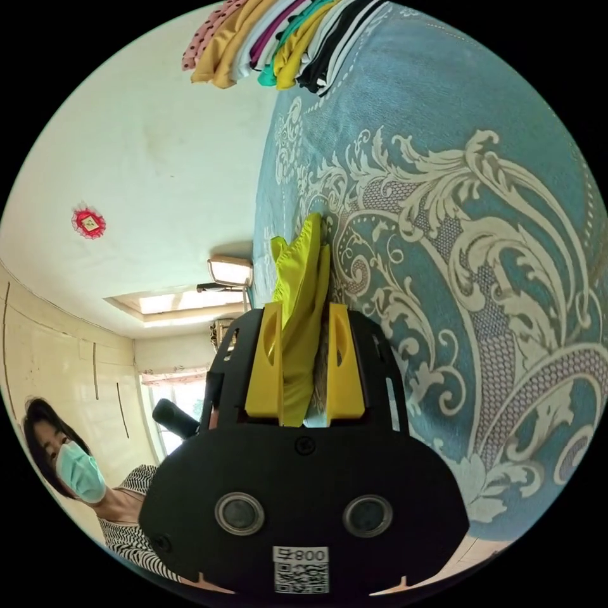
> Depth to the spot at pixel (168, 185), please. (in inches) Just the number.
28.6
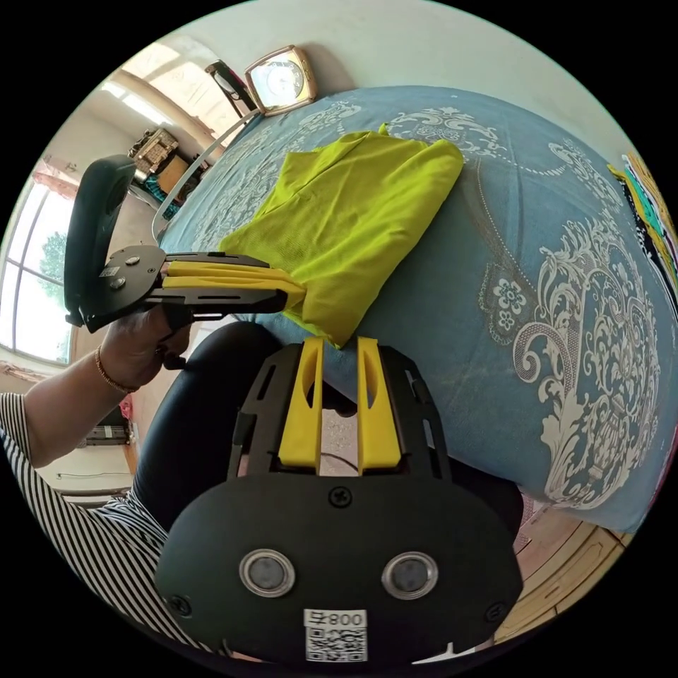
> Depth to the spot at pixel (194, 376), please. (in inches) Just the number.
10.3
